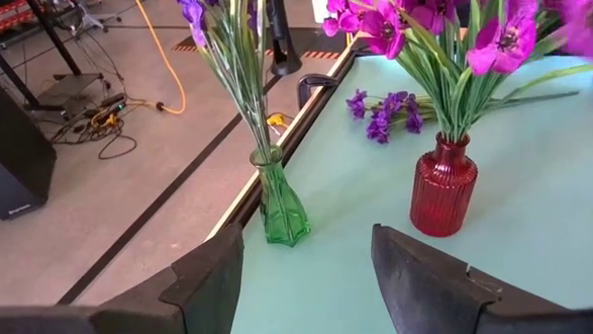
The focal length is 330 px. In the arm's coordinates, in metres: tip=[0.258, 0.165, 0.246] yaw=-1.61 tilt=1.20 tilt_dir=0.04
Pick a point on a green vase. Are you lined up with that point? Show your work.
Green vase: at (282, 202)
Spot straight below the gripper: below the picture
Offset right in the picture: about -0.045 m
Offset up in the picture: about 0.199 m
Picture right, in the arm's axes = (cos(yaw), sin(yaw)) = (cos(-1.61), sin(-1.61)) = (-0.039, -0.999)
Picture up, in the arm's axes = (-sin(yaw), cos(yaw)) = (0.999, -0.039)
Move = offset right * picture right + offset up * picture up = -0.045 * (-0.039, -0.999) + 0.199 * (0.999, -0.039) = (0.201, 0.037) m
New position = tip + move = (0.258, 0.165) + (0.201, 0.037) = (0.459, 0.202) m
Length of the move = sqrt(0.201^2 + 0.037^2) = 0.204 m
Lined up (within 0.02 m)? 0.204 >= 0.02, so no
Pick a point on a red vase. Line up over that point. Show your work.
Red vase: at (442, 188)
Spot straight below the gripper: below the picture
Offset right in the picture: about 0.124 m
Offset up in the picture: about 0.173 m
Picture right, in the arm's axes = (cos(yaw), sin(yaw)) = (cos(-1.61), sin(-1.61)) = (-0.039, -0.999)
Picture up, in the arm's axes = (-sin(yaw), cos(yaw)) = (0.999, -0.039)
Move = offset right * picture right + offset up * picture up = 0.124 * (-0.039, -0.999) + 0.173 * (0.999, -0.039) = (0.168, -0.131) m
New position = tip + move = (0.258, 0.165) + (0.168, -0.131) = (0.426, 0.034) m
Length of the move = sqrt(0.168^2 + (-0.131)^2) = 0.213 m
Lined up before the move (within 0.02 m)? 0.213 >= 0.02, so no
